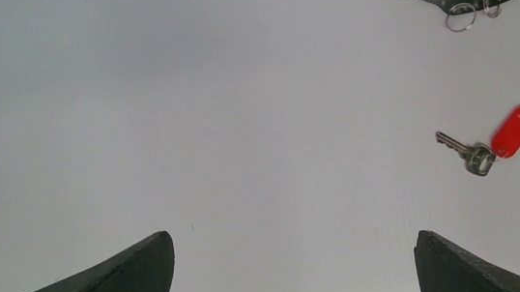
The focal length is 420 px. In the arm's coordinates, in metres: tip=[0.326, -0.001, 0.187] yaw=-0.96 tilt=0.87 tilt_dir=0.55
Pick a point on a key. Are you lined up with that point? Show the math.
Key: at (479, 160)
Going straight down, the gripper lands at: (280, 209)
Gap right in the image ≈ 0.163 m
Gap up in the image ≈ 0.039 m
Image right, in the arm's axes = (cos(yaw), sin(yaw)) = (cos(-0.96), sin(-0.96)) = (0.574, -0.819)
Image up, in the arm's axes = (-sin(yaw), cos(yaw)) = (0.819, 0.574)
Move = gap right × image right + gap up × image up = 0.163 × (0.574, -0.819) + 0.039 × (0.819, 0.574) = (0.126, -0.111) m
Goal = tip + move = (0.326, -0.001) + (0.126, -0.111) = (0.452, -0.112) m
Distance to move = √(0.126² + (-0.111)²) = 0.168 m
Lined up (within 0.02 m)? 0.168 ≥ 0.02, so no
